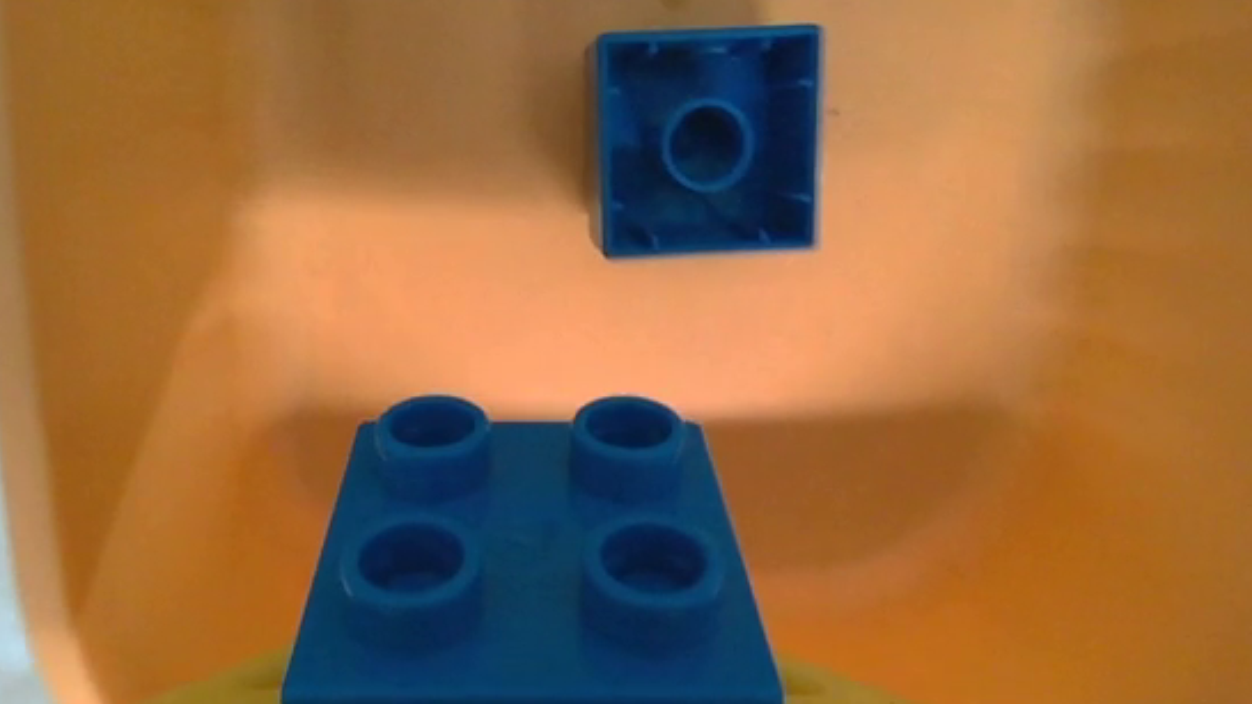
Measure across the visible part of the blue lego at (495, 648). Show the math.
Physical size ≈ 3.1 cm
Edges: (294, 648), (769, 648)
Size in the image = 769 − 294 = 475 px
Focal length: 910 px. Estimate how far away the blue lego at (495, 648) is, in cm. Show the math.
Distance = focal length × physical size / size in the image = 910 × 3.1 / 475 = 5.9 cm
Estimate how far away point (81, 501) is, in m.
0.104
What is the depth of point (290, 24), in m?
0.143
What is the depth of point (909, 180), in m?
0.153
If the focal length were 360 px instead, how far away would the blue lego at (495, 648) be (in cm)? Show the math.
Distance = focal length × physical size / size in the image = 360 × 3.1 / 475 = 2.3 cm
